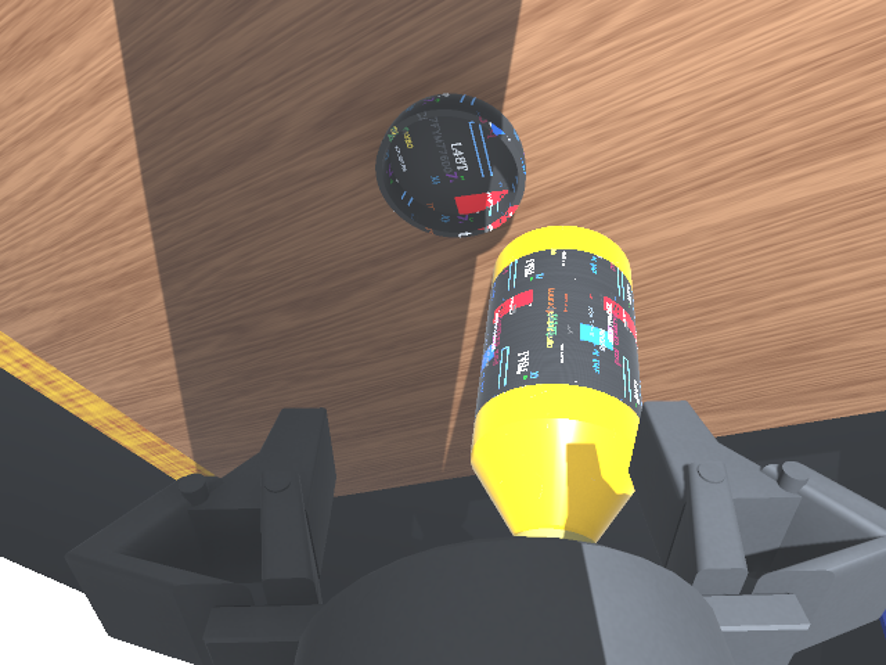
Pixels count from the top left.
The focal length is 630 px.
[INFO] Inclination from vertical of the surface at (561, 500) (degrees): 33
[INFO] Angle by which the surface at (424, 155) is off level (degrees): 0
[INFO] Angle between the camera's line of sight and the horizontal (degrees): 41
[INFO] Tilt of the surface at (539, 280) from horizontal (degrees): 90
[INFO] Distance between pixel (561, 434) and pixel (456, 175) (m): 0.11
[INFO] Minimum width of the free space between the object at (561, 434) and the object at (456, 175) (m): 0.02
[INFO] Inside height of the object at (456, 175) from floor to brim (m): 0.01
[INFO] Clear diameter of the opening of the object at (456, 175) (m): 0.05
